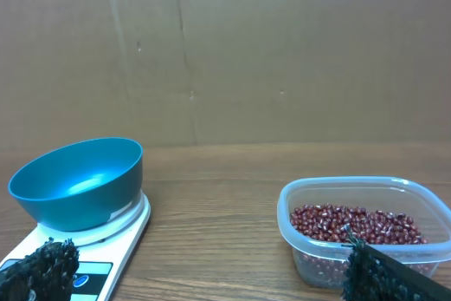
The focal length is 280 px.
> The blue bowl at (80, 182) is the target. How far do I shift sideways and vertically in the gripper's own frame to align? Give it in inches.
8.4 in left, 5.9 in down.
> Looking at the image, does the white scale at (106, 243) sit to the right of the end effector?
No.
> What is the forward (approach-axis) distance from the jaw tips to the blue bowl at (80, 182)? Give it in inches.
Approx. 12.0 in.
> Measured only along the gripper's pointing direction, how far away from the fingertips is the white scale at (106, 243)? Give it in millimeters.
Approx. 194 mm.
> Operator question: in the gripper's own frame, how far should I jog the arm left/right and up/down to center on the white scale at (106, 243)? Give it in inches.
5.3 in left, 6.7 in down.
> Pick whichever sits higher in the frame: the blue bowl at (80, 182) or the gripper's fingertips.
The blue bowl at (80, 182).
